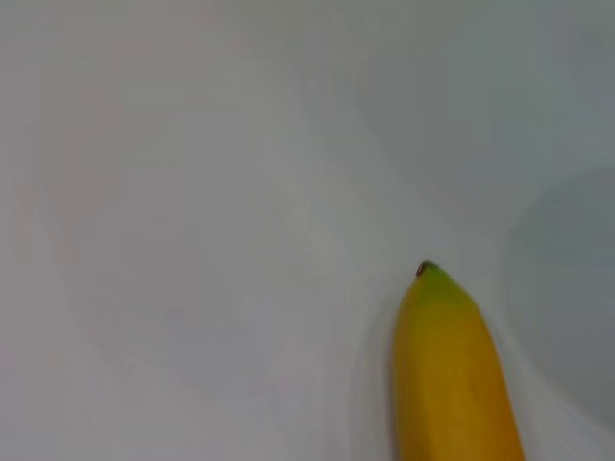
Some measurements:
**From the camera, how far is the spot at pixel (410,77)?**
0.308 m

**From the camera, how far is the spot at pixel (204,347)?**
0.222 m

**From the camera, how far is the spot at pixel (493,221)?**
0.257 m

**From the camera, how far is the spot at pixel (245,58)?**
0.316 m

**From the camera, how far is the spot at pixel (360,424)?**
0.207 m

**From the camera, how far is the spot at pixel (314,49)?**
0.320 m

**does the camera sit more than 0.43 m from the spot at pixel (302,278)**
no

